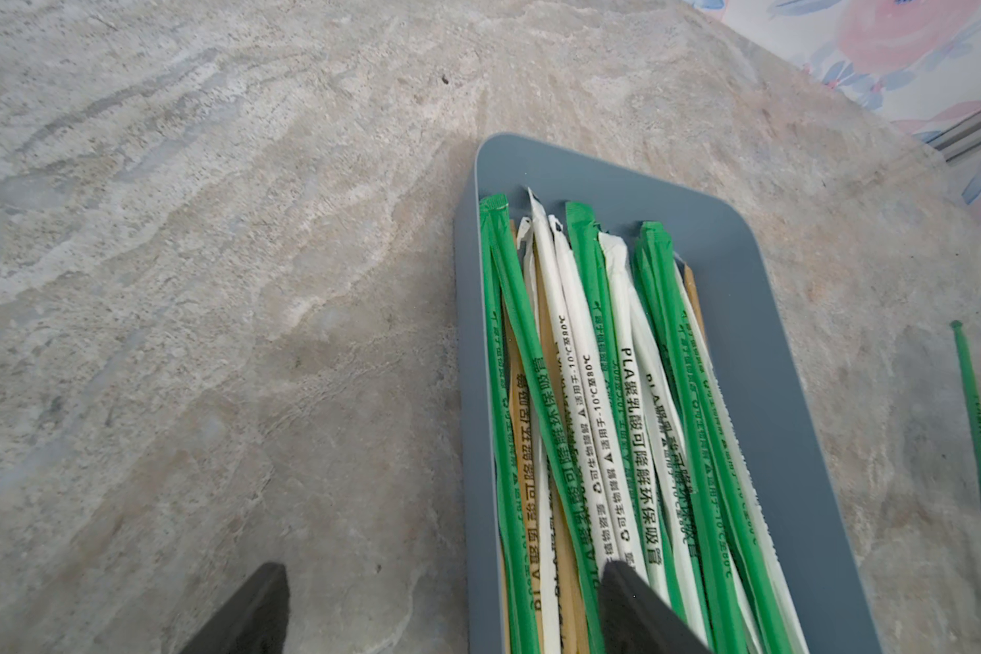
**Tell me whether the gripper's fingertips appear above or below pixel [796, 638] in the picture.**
above

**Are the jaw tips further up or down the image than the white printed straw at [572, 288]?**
down

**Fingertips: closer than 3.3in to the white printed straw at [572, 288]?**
no

